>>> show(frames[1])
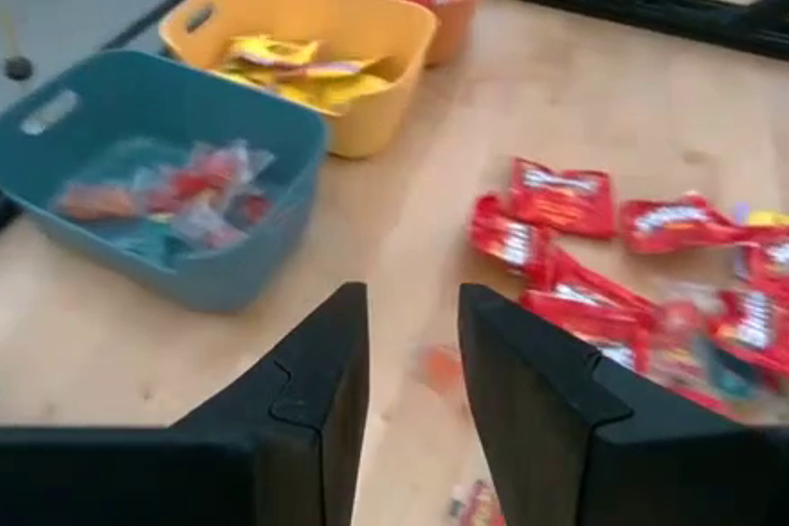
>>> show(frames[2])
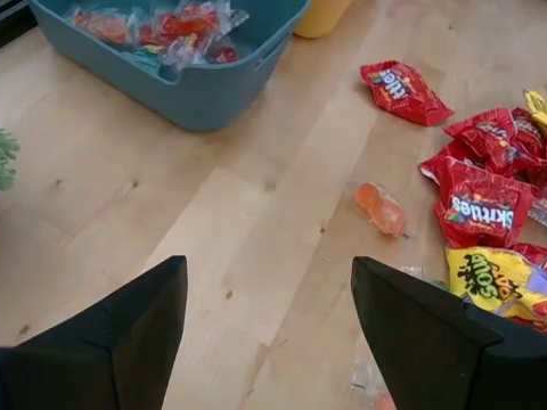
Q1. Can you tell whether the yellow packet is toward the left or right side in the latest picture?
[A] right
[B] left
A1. [A] right

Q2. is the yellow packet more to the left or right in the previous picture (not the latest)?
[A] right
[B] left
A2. [B] left

